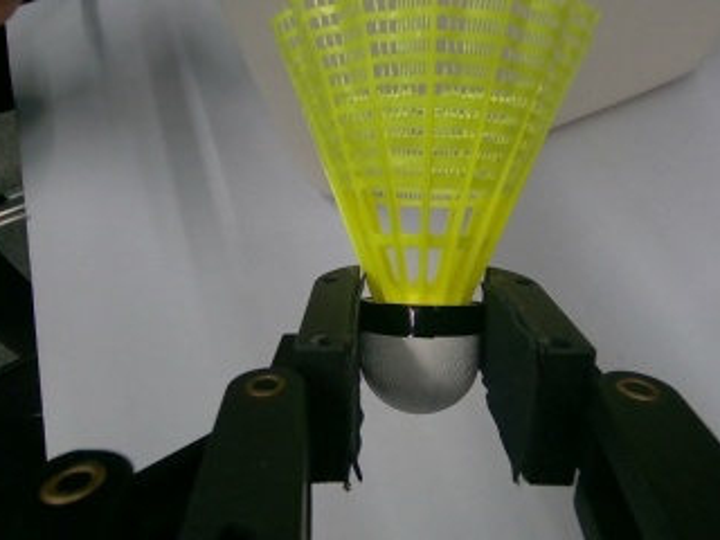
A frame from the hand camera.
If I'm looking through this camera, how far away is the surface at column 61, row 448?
23 centimeters from the camera.
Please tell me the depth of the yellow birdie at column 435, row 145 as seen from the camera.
Approximately 7 centimeters.
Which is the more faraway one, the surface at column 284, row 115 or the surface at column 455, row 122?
The surface at column 284, row 115.
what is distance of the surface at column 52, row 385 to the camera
That's 24 centimeters.
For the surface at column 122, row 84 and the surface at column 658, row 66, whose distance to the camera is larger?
The surface at column 122, row 84.
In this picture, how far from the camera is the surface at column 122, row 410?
It's about 24 centimeters away.
